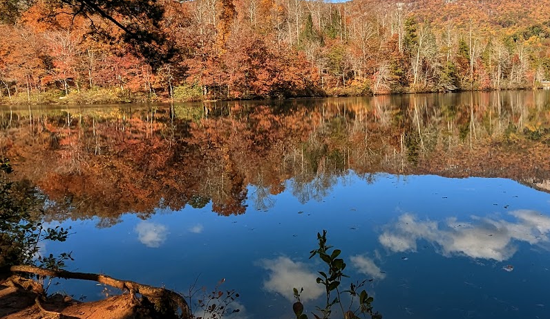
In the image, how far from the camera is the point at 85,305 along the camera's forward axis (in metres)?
5.90

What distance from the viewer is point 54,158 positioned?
17.1m

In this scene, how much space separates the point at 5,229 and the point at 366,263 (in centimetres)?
553

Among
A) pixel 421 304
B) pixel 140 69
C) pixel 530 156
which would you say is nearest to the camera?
pixel 421 304

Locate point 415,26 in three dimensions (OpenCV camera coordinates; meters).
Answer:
(22.44, -21.16, 66.66)

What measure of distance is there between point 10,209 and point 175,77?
41145 millimetres

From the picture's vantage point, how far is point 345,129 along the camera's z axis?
22.6m

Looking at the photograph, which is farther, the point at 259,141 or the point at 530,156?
the point at 259,141

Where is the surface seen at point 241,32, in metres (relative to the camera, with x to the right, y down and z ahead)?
(-3.12, -13.32, 46.97)

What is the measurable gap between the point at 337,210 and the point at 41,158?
11714mm

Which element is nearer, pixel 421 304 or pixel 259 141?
pixel 421 304

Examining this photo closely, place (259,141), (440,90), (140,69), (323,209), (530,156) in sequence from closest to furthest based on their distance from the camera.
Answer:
(323,209)
(530,156)
(259,141)
(140,69)
(440,90)

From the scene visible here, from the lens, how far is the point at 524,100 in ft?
138

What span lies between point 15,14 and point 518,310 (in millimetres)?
11231

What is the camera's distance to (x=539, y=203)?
9.01m

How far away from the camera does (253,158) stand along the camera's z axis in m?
15.3

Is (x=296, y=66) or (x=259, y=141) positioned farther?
(x=296, y=66)

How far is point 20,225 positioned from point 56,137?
15.4m

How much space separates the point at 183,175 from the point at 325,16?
67.8 m

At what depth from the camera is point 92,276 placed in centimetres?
607

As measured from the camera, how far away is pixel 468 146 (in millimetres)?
16622

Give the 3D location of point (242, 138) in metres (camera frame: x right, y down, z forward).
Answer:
(-1.24, -1.00, 20.08)

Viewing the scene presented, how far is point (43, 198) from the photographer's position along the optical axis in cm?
1180
